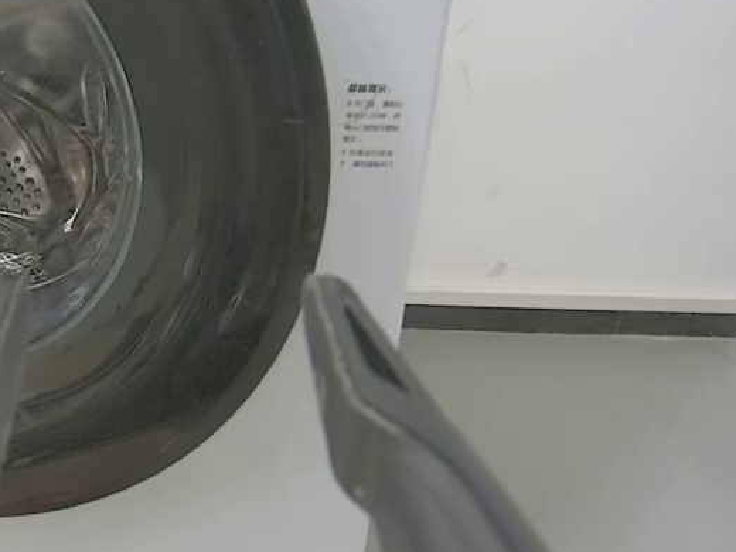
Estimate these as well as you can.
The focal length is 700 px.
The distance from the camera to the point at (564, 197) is 98.5 cm.
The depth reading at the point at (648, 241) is 103.0 cm.
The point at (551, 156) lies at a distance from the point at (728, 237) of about 25.9 cm.
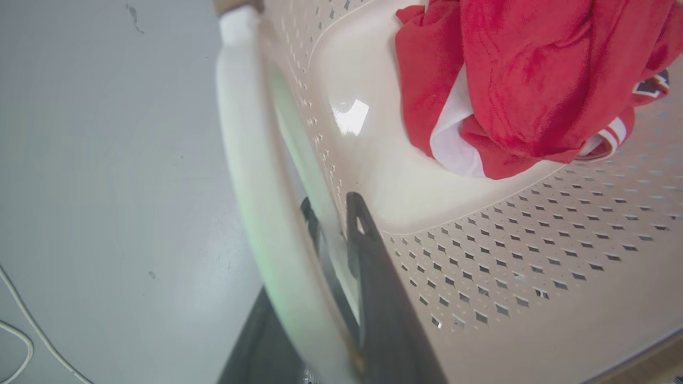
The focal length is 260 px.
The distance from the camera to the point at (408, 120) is 24.3 cm.
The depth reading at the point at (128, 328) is 46.6 cm.
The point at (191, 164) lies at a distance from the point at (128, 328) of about 33.4 cm.
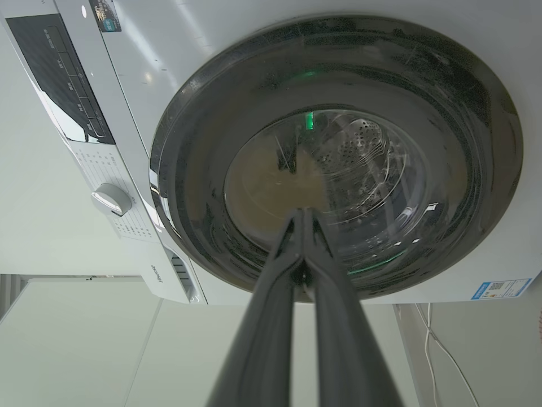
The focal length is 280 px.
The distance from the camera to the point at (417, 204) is 41.8 cm.
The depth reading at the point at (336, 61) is 25.8 cm.
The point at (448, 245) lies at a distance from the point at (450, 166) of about 15.8 cm.
